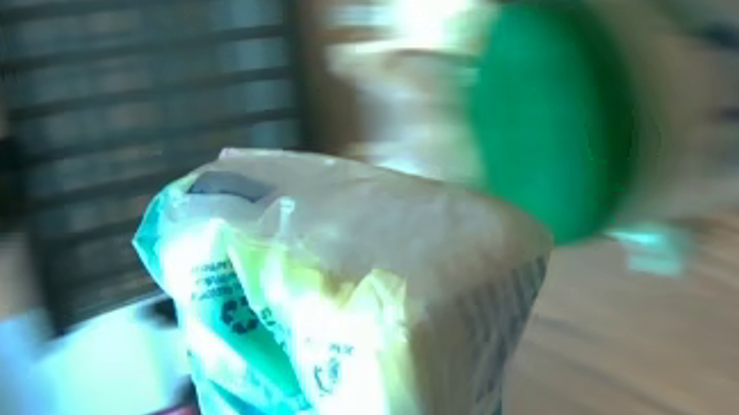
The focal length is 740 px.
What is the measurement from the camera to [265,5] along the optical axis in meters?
0.64

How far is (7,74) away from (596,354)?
477 millimetres

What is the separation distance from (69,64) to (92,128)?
0.170 feet

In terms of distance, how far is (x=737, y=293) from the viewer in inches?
8.73

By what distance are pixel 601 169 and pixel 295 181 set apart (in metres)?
0.08

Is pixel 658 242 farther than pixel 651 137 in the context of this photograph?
Yes

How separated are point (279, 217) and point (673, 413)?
22.4 cm

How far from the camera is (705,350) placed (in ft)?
0.79

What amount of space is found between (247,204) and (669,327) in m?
0.20

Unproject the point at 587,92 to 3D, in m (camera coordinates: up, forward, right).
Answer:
(0.024, 0.154, 0.046)

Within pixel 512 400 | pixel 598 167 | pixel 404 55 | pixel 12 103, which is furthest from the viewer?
pixel 12 103

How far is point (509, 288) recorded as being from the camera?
8.5 centimetres

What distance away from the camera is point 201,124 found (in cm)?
64.3

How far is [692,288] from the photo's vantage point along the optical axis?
0.24 metres

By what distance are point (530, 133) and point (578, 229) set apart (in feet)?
0.09

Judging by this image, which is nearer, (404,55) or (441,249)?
(441,249)

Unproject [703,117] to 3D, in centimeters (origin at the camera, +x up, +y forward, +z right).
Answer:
(2.1, 16.4, 7.7)

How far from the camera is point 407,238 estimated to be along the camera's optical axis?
0.282 ft

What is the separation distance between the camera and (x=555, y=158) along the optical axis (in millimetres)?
158

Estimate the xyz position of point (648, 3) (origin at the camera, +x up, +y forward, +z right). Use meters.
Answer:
(0.048, 0.168, 0.065)

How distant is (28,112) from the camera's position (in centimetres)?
58.2

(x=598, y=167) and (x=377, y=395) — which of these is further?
(x=598, y=167)

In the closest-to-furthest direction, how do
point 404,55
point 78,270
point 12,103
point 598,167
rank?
1. point 598,167
2. point 404,55
3. point 12,103
4. point 78,270
